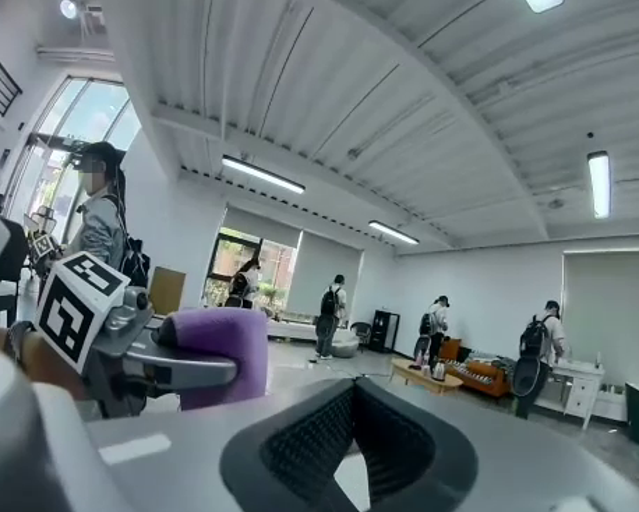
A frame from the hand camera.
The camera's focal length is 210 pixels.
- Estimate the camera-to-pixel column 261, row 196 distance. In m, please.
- 4.45 meters or so.
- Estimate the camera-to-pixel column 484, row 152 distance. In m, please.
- 1.69 meters or so.
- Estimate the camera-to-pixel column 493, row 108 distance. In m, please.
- 1.21 meters or so.
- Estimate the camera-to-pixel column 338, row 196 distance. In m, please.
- 3.71 meters or so.
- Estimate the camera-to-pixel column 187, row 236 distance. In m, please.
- 3.98 meters or so.
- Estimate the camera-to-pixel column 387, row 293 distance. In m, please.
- 5.48 meters or so.
